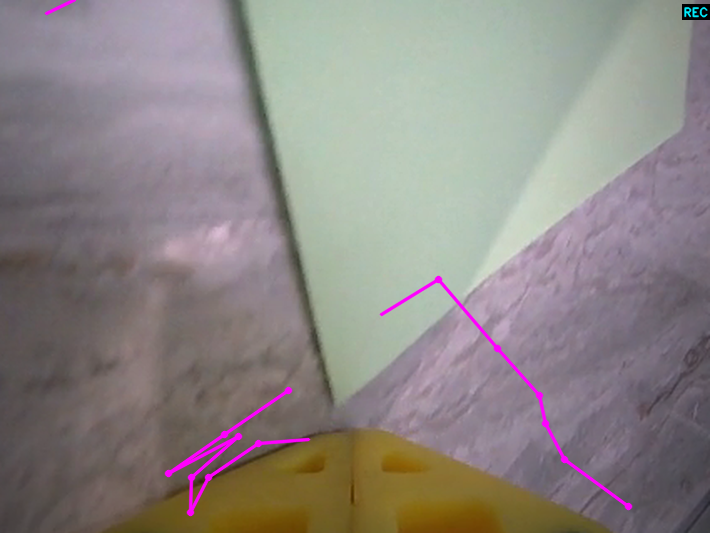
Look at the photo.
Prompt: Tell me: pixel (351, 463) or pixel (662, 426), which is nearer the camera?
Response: pixel (351, 463)

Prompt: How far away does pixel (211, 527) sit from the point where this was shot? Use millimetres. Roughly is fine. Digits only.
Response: 70

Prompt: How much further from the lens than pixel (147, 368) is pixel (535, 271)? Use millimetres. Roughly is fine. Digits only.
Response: 49

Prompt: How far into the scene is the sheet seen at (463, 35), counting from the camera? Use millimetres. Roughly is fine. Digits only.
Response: 85

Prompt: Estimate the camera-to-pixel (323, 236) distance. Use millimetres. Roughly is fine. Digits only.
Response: 78

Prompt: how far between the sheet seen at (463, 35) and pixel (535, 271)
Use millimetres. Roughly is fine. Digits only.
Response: 48

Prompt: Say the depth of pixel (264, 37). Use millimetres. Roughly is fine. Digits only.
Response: 65

